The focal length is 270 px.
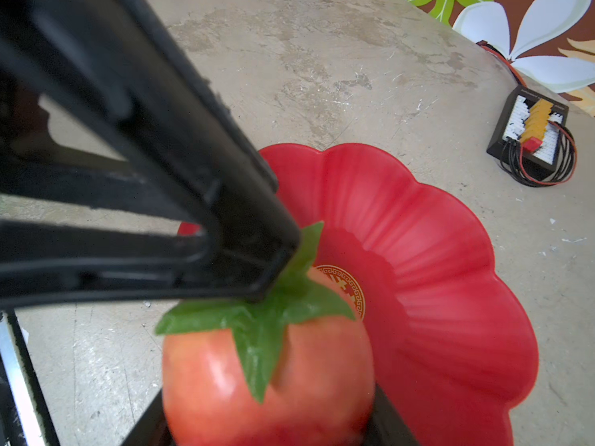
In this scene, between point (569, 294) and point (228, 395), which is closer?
point (228, 395)

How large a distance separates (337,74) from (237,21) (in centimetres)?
18.3

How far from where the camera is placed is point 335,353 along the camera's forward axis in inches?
2.62

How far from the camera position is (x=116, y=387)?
179 mm

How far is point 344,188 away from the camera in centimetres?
26.6

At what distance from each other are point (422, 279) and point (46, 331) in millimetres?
312

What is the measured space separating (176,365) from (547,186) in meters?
0.445

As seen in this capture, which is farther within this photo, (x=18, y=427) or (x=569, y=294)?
(x=569, y=294)

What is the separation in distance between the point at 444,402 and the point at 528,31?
0.564 m

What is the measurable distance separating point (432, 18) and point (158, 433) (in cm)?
66.7

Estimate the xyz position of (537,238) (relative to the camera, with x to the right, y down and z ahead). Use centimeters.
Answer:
(25.0, 1.6, 32.1)

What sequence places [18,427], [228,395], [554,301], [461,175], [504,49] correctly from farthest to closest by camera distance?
[504,49] → [461,175] → [554,301] → [18,427] → [228,395]

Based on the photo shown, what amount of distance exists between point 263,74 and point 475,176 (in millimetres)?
292

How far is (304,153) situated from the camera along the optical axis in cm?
24.9

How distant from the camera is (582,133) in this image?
1.403ft

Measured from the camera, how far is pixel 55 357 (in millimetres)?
178

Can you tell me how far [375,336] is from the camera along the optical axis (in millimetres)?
234

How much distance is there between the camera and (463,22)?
54.0cm

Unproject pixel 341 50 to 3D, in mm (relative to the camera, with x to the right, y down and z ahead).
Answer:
(64, -246, 430)

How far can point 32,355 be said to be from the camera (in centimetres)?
17.5

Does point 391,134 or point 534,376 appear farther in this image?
point 391,134

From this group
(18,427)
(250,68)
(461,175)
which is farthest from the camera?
(250,68)

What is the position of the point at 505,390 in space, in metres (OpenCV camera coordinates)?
(0.130, 0.100, 0.189)
